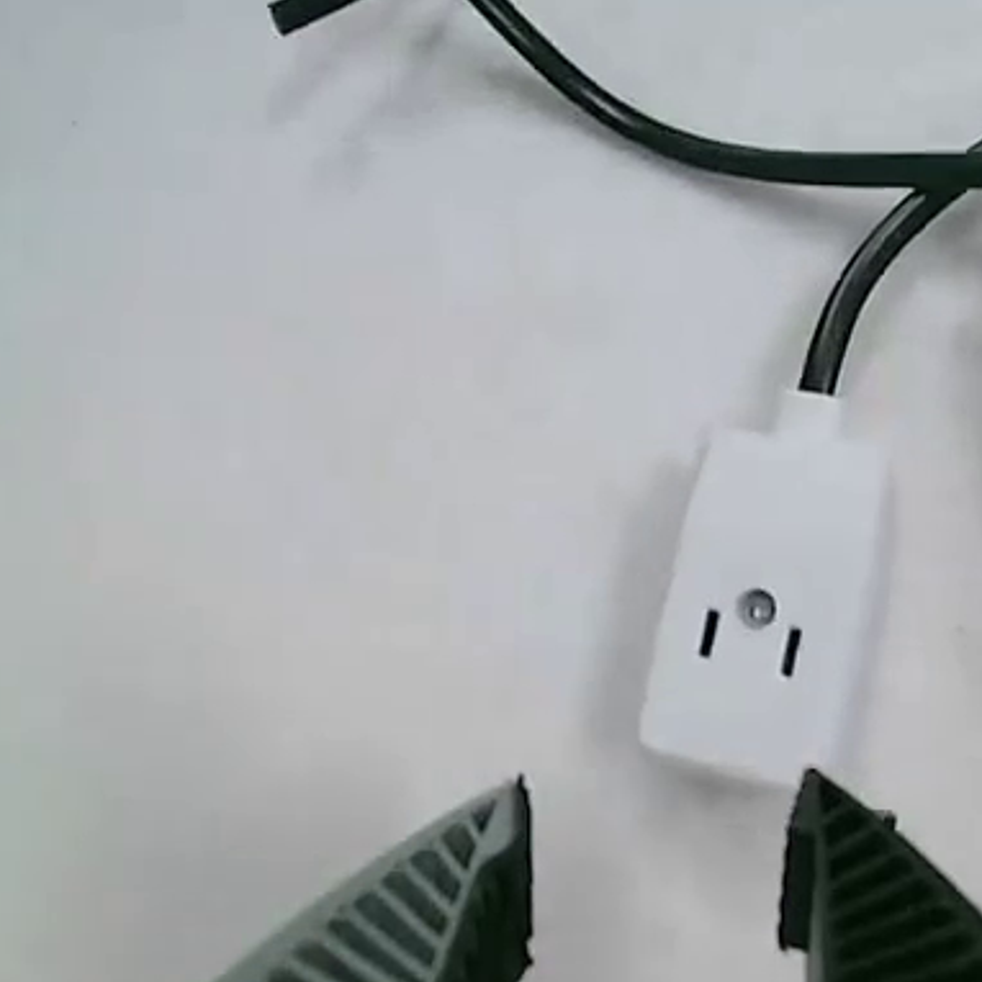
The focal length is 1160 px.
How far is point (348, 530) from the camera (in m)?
0.229
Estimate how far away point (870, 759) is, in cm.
18.9
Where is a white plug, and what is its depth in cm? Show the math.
Position in the image: (777, 579)
Endpoints: (732, 773), (824, 396)
Size in the image = sqrt((824 - 732)^2 + (773 - 396)^2) = 388 px
Actual size: about 6.2 cm
Depth = focal length * actual size / size in the image = 1160 * 6.2 / 388 = 18.5 cm
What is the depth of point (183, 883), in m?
0.241
